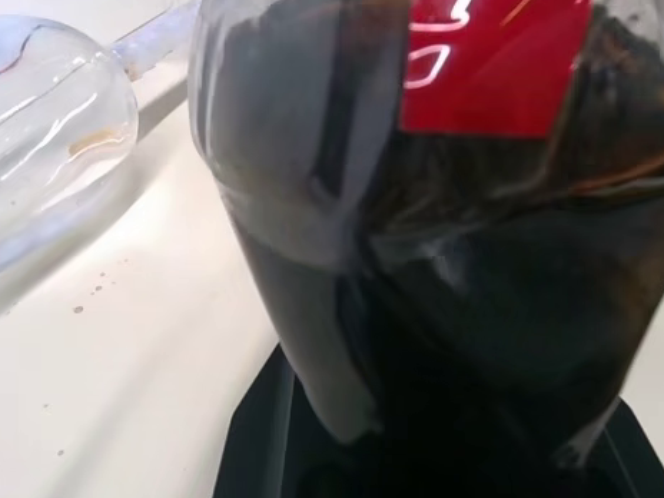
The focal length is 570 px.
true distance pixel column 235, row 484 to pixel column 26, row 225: 15.7 cm
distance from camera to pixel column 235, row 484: 6.2 cm
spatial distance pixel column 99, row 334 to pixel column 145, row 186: 7.2 cm
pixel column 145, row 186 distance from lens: 22.5 cm
